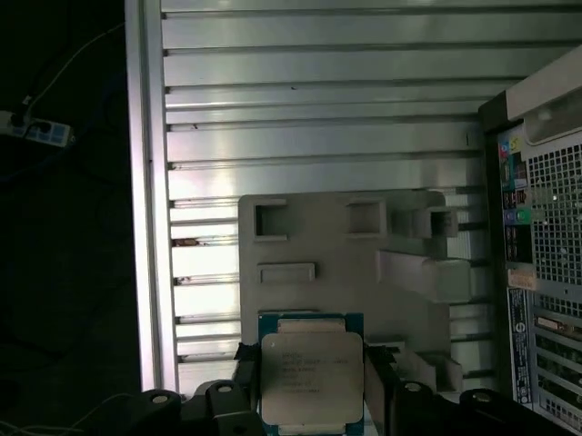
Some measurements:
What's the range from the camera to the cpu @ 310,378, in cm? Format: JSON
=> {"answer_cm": 14.3}
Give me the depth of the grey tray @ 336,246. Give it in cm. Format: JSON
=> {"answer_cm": 37.1}
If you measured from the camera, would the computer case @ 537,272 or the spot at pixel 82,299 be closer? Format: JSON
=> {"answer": "computer case @ 537,272"}
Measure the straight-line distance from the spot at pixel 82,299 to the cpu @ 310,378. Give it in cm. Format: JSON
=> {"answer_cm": 123.0}
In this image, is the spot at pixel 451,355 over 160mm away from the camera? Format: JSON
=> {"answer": true}
